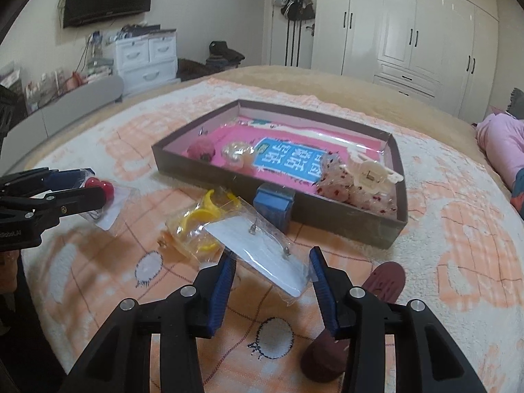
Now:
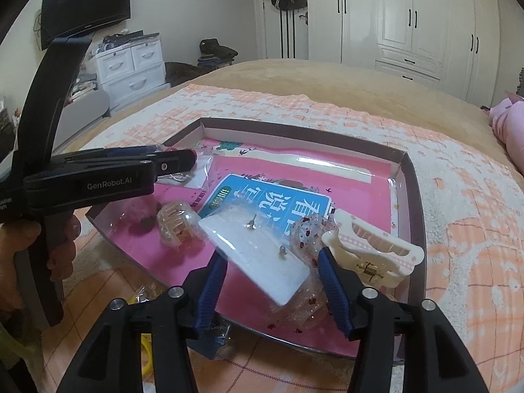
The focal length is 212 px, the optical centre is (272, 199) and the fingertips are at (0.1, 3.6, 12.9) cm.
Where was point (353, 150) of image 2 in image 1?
[353, 130]
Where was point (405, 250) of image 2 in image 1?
[390, 172]
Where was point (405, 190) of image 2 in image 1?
[390, 157]
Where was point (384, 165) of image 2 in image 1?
[375, 142]
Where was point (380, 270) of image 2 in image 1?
[376, 177]
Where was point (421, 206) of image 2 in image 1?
[402, 167]
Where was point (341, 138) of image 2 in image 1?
[345, 121]
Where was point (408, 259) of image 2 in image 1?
[393, 175]
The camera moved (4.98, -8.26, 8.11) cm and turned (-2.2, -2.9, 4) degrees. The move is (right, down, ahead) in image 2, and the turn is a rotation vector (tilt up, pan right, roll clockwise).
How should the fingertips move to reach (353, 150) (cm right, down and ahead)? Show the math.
In image 1: (353, 130)
Lens distortion: too large to triangulate
Depth ≈ 24.3 cm
Right of the camera ≈ 10.0 cm
Down from the camera ≈ -6.1 cm
From the fingertips = (right, down, depth) − fingertips = (10.0, -6.1, 24.3) − (0.1, 3.6, 12.9) = (9.9, -9.7, 11.4) cm
Between the fingers? no
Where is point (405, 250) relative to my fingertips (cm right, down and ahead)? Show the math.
In image 1: (390, 172)
Lens distortion: too large to triangulate
Depth ≈ 12.1 cm
Right of the camera ≈ 9.1 cm
Down from the camera ≈ 3.5 cm
From the fingertips = (right, down, depth) − fingertips = (9.1, 3.5, 12.1) − (0.1, 3.6, 12.9) = (9.0, -0.1, -0.8) cm
Between the fingers? no
